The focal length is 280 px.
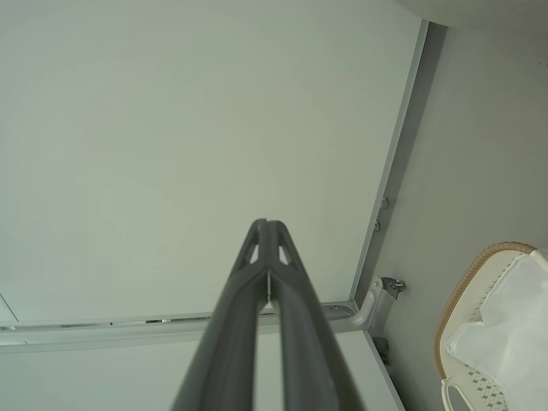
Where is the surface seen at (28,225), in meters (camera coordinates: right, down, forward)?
(-0.650, 0.054, 0.694)

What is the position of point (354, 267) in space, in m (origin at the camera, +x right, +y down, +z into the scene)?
(0.268, 0.208, 0.956)

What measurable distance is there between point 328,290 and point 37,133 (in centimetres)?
95.0

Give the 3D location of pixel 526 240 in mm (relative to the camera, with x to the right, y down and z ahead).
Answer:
(427, 59, 483)

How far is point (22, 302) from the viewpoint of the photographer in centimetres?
82.7

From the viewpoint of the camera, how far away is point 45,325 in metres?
0.864

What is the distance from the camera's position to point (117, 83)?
1.891 ft

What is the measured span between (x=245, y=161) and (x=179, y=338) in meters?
0.553

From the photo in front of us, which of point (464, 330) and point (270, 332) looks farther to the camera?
point (270, 332)

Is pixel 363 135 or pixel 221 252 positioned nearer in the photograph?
pixel 363 135

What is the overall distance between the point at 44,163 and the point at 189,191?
1.119 ft

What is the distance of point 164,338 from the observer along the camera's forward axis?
0.801 metres

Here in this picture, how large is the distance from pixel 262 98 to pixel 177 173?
0.281 metres

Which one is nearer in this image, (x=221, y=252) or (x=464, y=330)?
(x=464, y=330)

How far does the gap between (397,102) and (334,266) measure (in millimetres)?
527

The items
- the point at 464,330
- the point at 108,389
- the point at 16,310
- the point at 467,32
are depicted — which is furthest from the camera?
the point at 16,310

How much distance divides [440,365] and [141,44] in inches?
32.45

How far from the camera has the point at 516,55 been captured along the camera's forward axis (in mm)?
484

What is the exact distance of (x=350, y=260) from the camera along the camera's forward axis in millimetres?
937

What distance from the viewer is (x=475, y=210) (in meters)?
0.585

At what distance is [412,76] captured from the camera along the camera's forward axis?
658mm

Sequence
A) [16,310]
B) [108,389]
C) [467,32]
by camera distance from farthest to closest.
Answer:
[16,310] > [108,389] > [467,32]

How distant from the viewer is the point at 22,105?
555 mm
